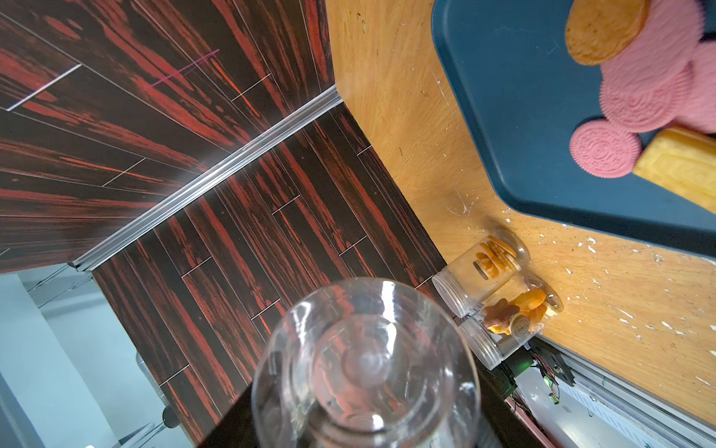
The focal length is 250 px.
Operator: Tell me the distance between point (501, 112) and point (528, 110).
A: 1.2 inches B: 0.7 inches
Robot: A
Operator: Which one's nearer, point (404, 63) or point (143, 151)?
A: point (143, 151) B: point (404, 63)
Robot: B
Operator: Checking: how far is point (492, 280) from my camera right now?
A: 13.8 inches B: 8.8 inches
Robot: A
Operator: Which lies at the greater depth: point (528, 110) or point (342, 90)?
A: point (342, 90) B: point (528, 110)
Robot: A
